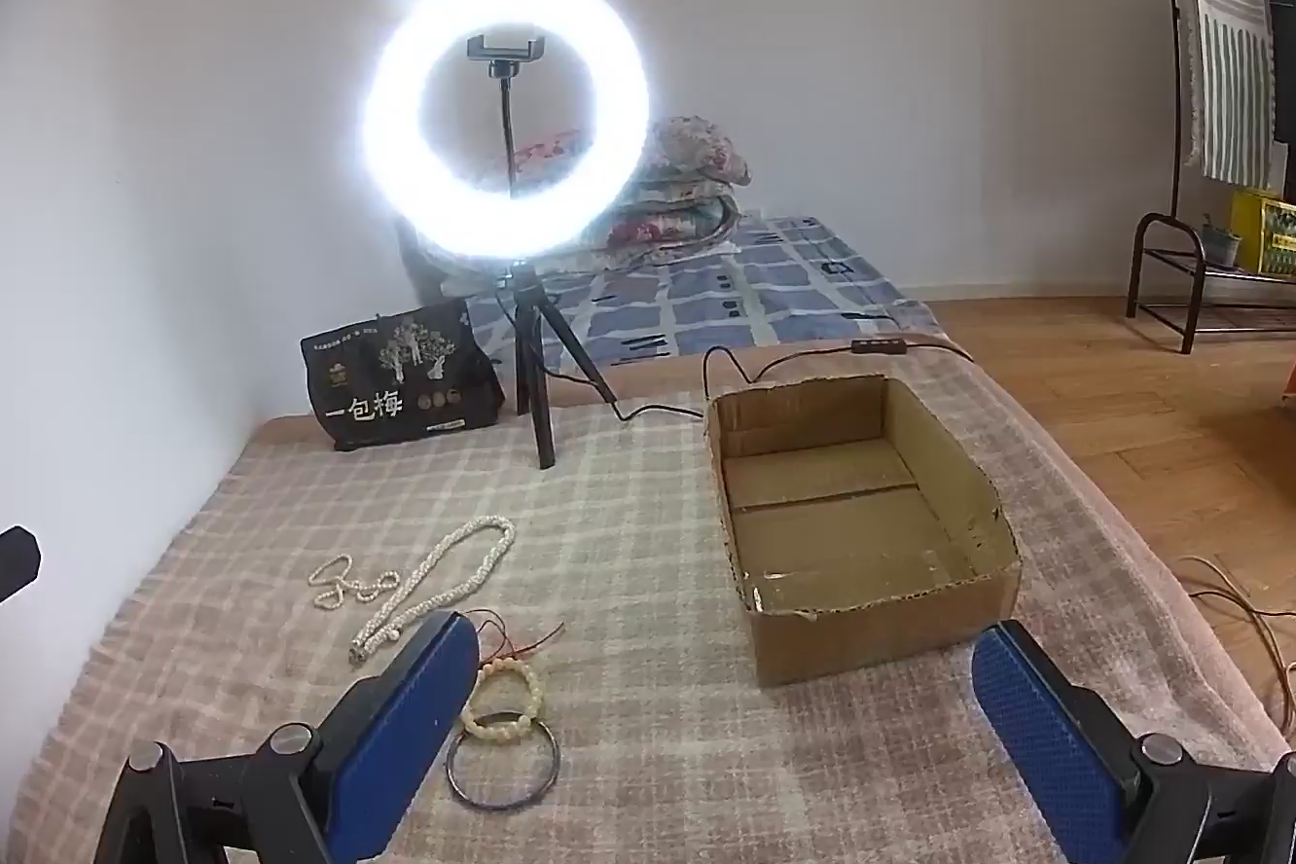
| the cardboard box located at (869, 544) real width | 0.192 meters. |
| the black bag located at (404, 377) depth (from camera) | 0.615 meters. |
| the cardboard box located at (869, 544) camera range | 0.415 meters. |
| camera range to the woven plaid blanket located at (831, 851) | 0.233 meters. |
